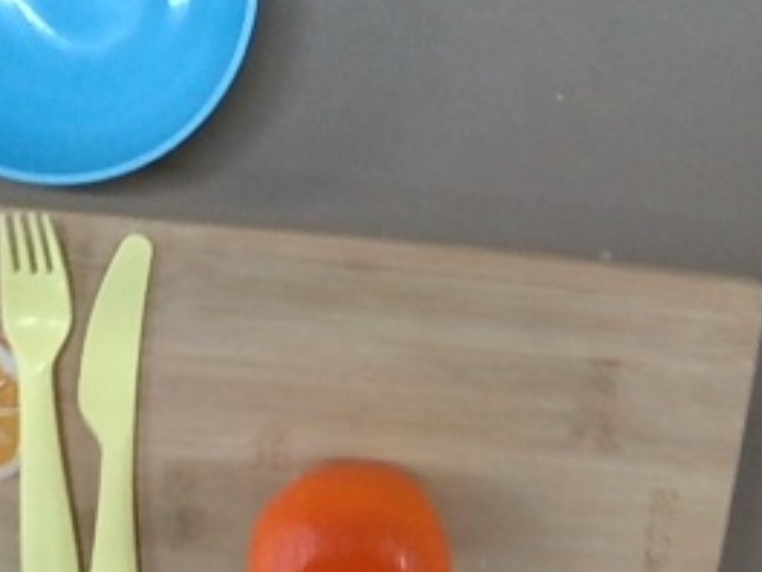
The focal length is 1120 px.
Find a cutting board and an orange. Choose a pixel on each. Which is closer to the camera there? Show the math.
Cutting board: pixel (564, 397), depth ≈ 42.8 cm
Orange: pixel (347, 559), depth ≈ 38.3 cm
Comparison: 38.3 < 42.8
Closer to the camera: orange
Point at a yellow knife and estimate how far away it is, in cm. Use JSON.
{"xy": [116, 325], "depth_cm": 41.8}
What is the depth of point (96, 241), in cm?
41.2
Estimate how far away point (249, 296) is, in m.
0.418
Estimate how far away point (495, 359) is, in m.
0.425
